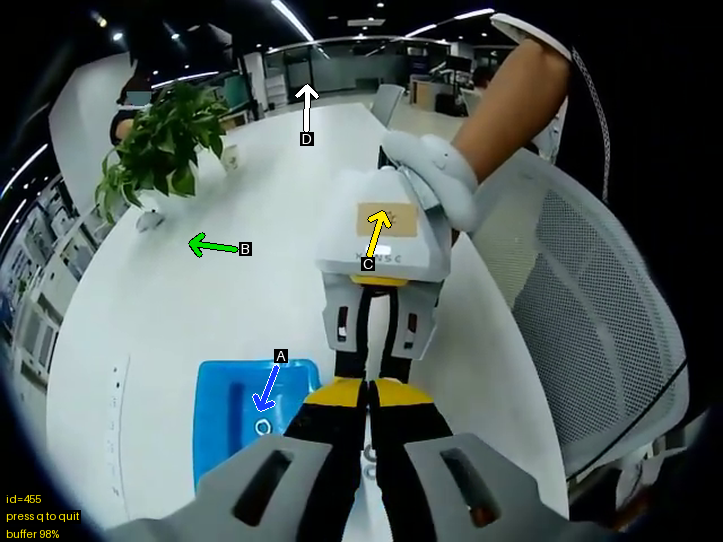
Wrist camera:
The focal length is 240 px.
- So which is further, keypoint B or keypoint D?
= keypoint D
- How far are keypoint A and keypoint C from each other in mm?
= 222
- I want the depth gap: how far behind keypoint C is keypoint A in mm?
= 98
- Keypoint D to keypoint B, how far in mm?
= 6628
